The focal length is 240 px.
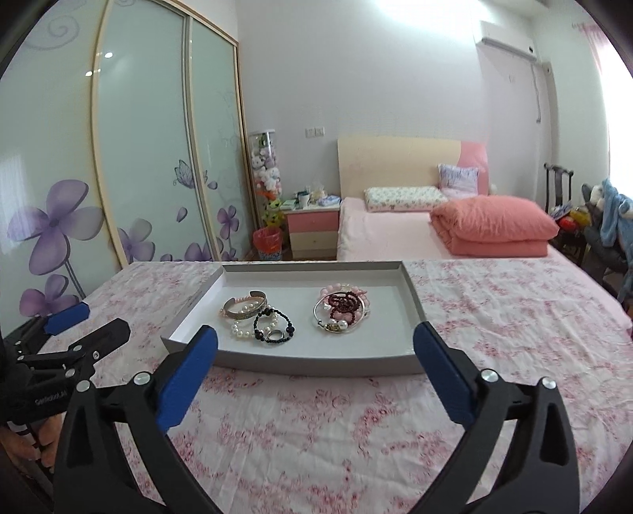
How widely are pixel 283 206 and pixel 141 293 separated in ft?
5.812

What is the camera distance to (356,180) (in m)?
2.109

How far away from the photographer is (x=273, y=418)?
0.641ft

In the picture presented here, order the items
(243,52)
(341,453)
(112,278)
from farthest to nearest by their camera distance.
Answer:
(243,52), (112,278), (341,453)

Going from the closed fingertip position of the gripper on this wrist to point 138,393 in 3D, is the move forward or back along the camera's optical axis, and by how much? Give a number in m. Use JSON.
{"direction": "back", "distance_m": 0.076}

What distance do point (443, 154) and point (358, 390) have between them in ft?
7.495

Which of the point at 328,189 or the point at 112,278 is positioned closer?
the point at 112,278

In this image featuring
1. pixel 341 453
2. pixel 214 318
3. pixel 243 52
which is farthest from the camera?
pixel 243 52

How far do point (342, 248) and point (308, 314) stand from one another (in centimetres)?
99.0

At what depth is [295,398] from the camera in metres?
0.217

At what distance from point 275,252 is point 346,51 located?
2014mm

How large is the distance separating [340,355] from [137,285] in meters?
0.494

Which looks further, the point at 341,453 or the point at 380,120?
the point at 380,120

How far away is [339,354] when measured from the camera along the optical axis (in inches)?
10.52

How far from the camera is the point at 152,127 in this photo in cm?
99.0

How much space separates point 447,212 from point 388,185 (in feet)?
3.214

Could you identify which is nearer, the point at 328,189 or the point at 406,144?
the point at 406,144

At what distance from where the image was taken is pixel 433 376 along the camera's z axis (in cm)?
8.3

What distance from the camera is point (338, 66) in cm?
173.6

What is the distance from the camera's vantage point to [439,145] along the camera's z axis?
6.126ft

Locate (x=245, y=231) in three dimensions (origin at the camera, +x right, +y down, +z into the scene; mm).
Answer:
(-659, -234, 2228)

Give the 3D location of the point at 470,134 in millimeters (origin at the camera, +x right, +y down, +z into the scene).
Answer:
(1511, -1192, 1808)

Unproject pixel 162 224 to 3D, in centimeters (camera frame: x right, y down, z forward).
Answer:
(-86.3, -18.0, 117.5)

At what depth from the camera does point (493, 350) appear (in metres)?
0.225

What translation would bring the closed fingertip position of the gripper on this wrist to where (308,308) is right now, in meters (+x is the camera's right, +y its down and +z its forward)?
(-0.012, 0.039, 0.225)

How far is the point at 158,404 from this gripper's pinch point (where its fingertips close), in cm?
9.1

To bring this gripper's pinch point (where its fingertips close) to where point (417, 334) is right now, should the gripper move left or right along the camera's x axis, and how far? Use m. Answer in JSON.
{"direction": "right", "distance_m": 0.046}
